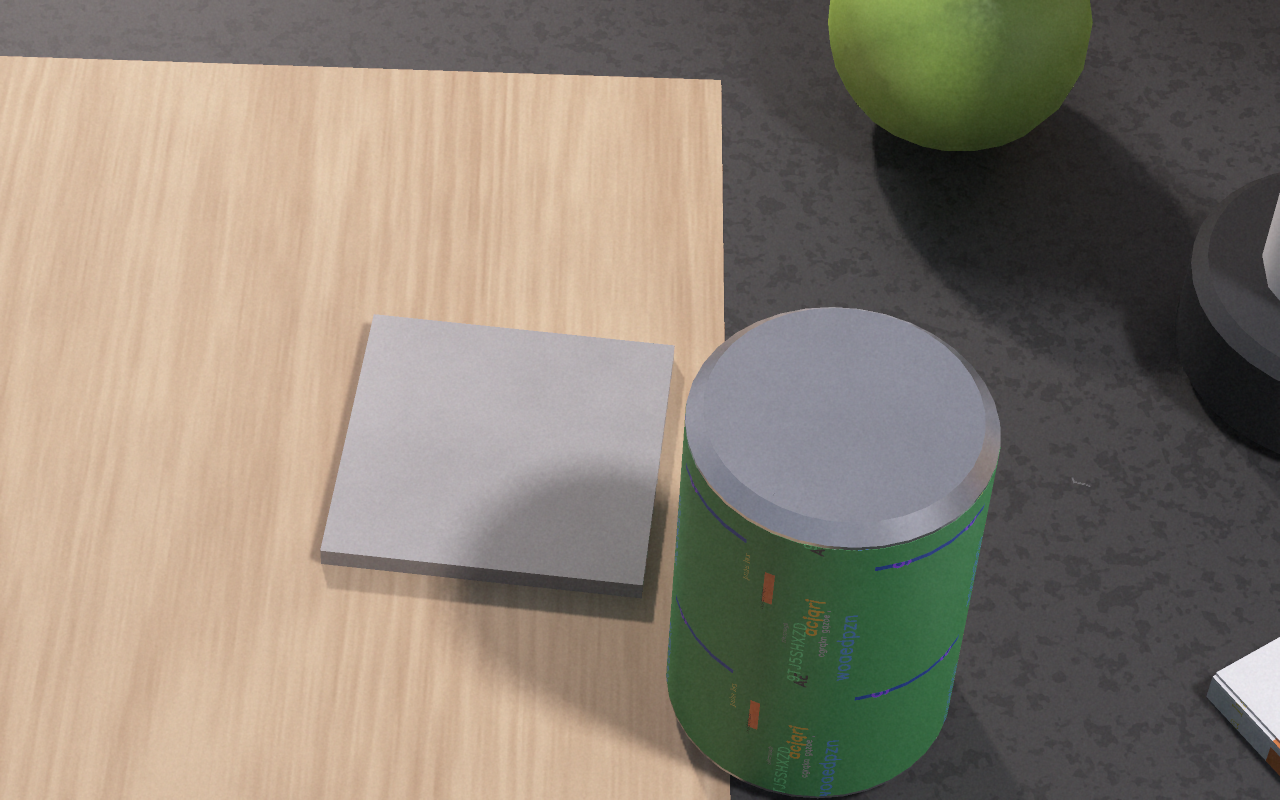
Question: Estimate the distance from the camera to the can at (826,547). (in cm) Roughly is fine. Return JSON.
Answer: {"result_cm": 67}

Question: Please give distance of the can at (826,547) from point (1021,421). (in cm) Roughly is fine. Return JSON.
Answer: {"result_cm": 18}

Question: Need depth of point (1053,516) from the camera. (in cm) Roughly is fine. Return JSON.
Answer: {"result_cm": 81}

Question: Now find how far point (1009,503) is from the tile at (502,456). (in cm) Roughly is fine. Return JSON.
Answer: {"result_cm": 14}

Question: Please give distance of point (1053,516) from point (398,592). (in cm) Roughly is fine. Return JSON.
Answer: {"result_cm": 18}

Question: Taking depth into account, what's the distance between point (925,401) and point (866,762), in cm? Roughly is fine. Return JSON.
Answer: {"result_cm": 10}

